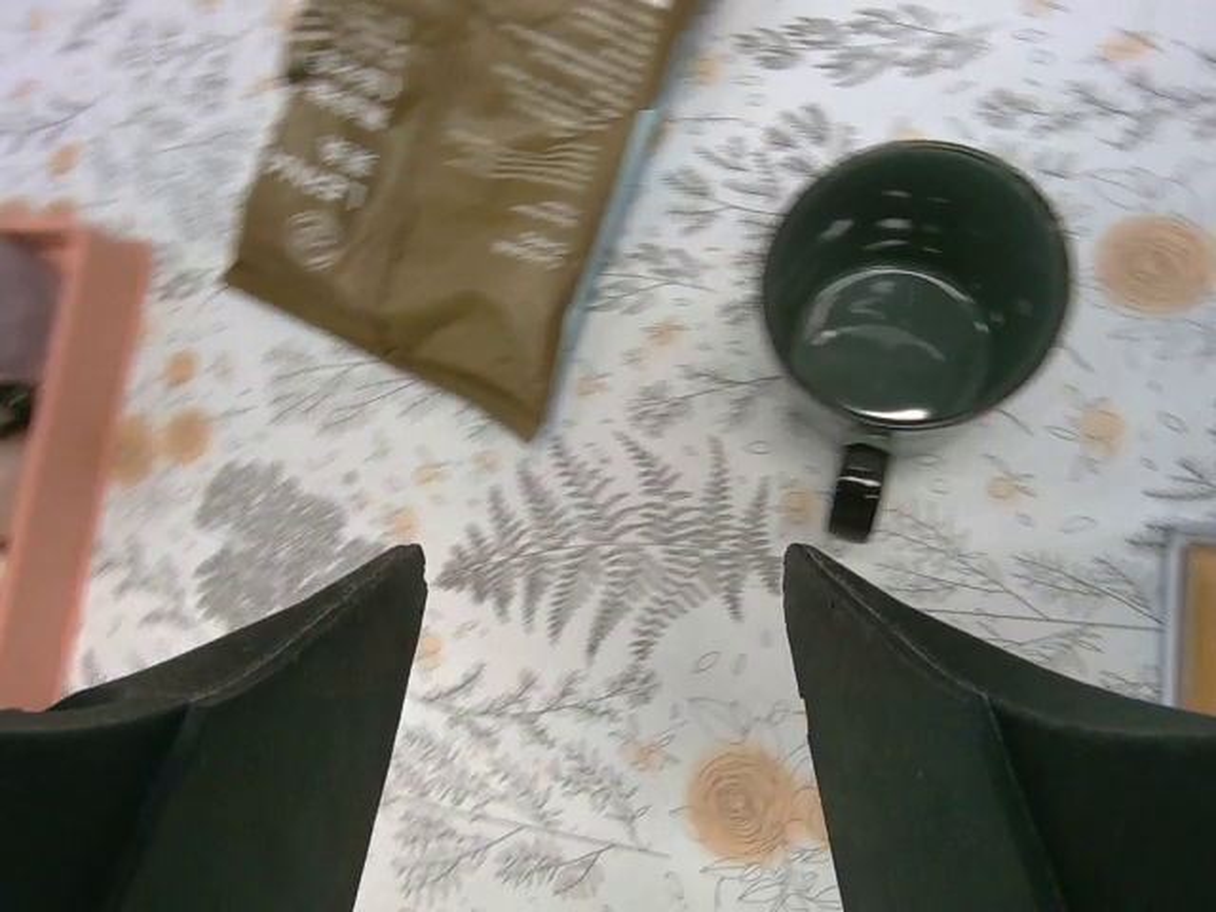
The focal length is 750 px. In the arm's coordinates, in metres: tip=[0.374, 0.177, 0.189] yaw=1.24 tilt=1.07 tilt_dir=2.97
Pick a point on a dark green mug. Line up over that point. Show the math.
Dark green mug: at (918, 285)
Going straight down, the gripper lands at: (723, 578)
Gap right in the picture ≈ 0.082 m
Gap up in the picture ≈ 0.114 m
Picture right, in the arm's axes = (cos(yaw), sin(yaw)) = (cos(1.24), sin(1.24)) = (0.325, 0.946)
Picture up, in the arm's axes = (-sin(yaw), cos(yaw)) = (-0.946, 0.325)
Move = gap right × picture right + gap up × picture up = 0.082 × (0.325, 0.946) + 0.114 × (-0.946, 0.325) = (-0.081, 0.115) m
Target = tip + move = (0.374, 0.177) + (-0.081, 0.115) = (0.293, 0.292) m
Length of the move = √((-0.081)² + 0.115²) = 0.141 m
Lined up before the move (within 0.02 m)? 0.141 ≥ 0.02, so no
